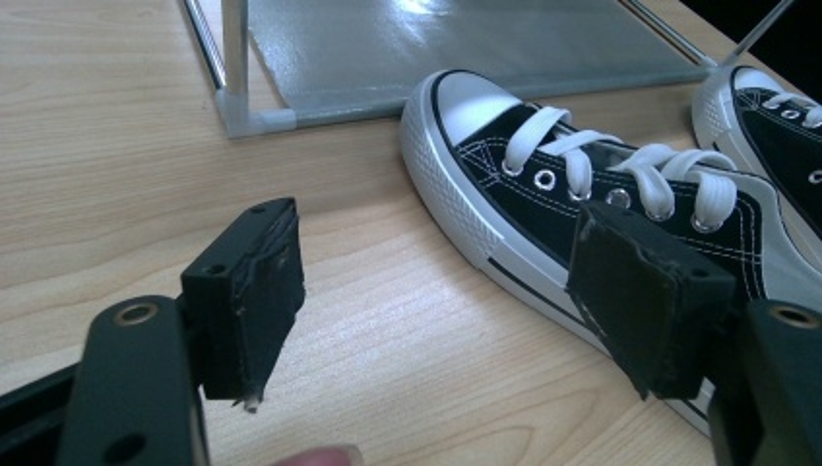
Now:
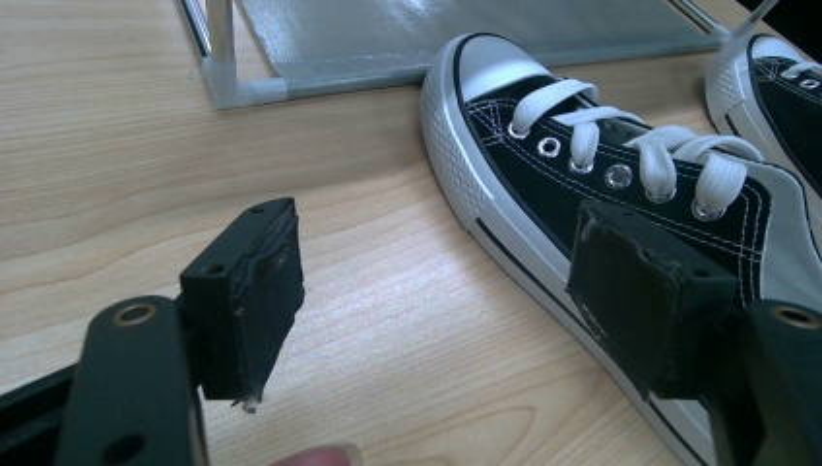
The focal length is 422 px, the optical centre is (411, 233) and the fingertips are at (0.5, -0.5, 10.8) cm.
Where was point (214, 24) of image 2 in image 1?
[230, 60]
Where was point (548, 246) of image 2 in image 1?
[551, 265]
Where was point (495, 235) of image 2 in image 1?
[493, 260]
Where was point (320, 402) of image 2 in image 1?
[327, 421]
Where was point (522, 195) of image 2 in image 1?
[522, 223]
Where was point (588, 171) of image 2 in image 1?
[587, 199]
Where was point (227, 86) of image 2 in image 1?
[240, 116]
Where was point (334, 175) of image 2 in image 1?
[339, 201]
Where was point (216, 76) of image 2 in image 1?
[229, 107]
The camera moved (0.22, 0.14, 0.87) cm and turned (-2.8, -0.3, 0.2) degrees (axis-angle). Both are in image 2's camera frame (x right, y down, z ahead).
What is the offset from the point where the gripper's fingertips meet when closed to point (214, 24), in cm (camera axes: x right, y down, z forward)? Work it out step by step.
Match in image 1: (230, 60)
Lens distortion: small
Without the rotation = (230, 60) rotated by (2.8, 0.3, -0.2) degrees = (228, 36)
Parallax in x = 228 − 214 = 14 px
Pixels from centre = 228 − 411 = -183 px
Depth = (focal length × move right − pixels from centre × move ahead) / parallax = (422 × 0.22 − (-183) × 0.87) / 14 = (92.84 − (-159.21)) / 14 = 252.05 / 14 = 18.0 cm
Right of the camera = (x − centre x) × depth / focal length = (214 − 411) × 18.0 / 422 = -8.4 cm
Down from the camera = (y − centre y) × depth / focal length = (24 − 233) × 18.0 / 422 = -8.9 cm
From the fingertips = (right, down, depth) − fingertips = (-8.4, -8.9, 18.0) − (0.5, -0.5, 10.8) = (-8.9, -8.4, 7.2) cm
Is that point where the fingertips would close? no
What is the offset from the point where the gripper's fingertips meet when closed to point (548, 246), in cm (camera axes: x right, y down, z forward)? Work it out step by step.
Match in image 1: (551, 265)
Lens distortion: small
Without the rotation = (551, 265) rotated by (2.8, 0.3, -0.2) degrees = (553, 244)
Parallax in x = 553 − 548 = 5 px, too small to triangulate
Depth by eye ≈ 17.8 cm
Right of the camera = (x − centre x) × depth / focal length = (548 − 411) × 17.8 / 422 = 5.8 cm
Down from the camera = (y − centre y) × depth / focal length = (246 − 233) × 17.8 / 422 = 0.5 cm
From the fingertips = (right, down, depth) − fingertips = (5.8, 0.5, 17.8) − (0.5, -0.5, 10.8) = (5.3, 1.0, 7.0) cm
Is that point where the fingertips would close? no
